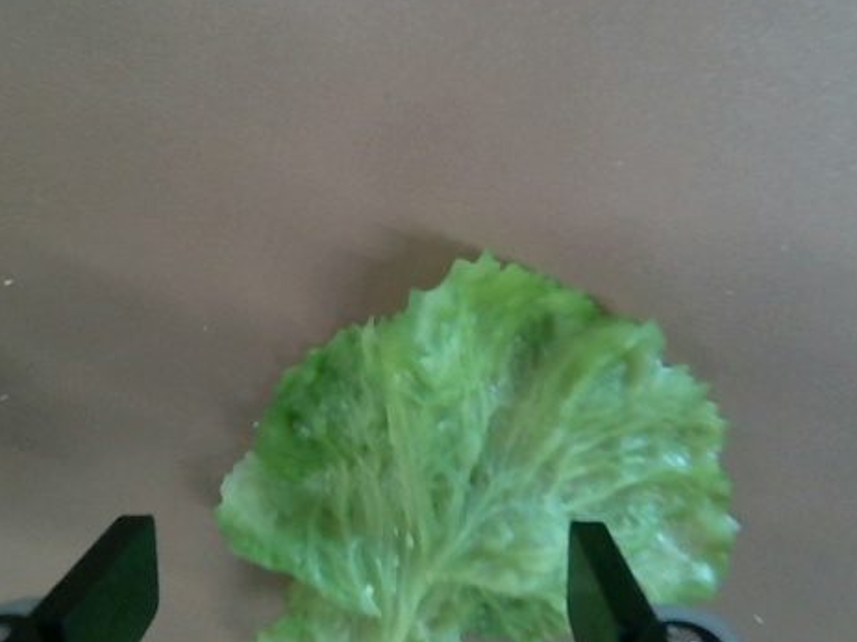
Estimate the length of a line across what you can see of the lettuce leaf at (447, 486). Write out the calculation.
True span ≈ 11.7 cm
Endpoints: (264, 565), (696, 381)
Span in the image = √((696 − 264)² + (565 − 381)²) = 470 px
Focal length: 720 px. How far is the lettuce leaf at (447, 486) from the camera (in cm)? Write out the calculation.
Distance = focal length × true span ÷ span in the image = 720 × 11.7 ÷ 470 = 17.9 cm
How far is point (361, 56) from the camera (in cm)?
15.7
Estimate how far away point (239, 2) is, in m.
0.154
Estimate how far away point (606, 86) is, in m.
0.157
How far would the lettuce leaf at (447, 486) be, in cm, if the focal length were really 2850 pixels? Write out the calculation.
Distance = focal length × true span ÷ span in the image = 2850 × 11.7 ÷ 470 = 70.9 cm
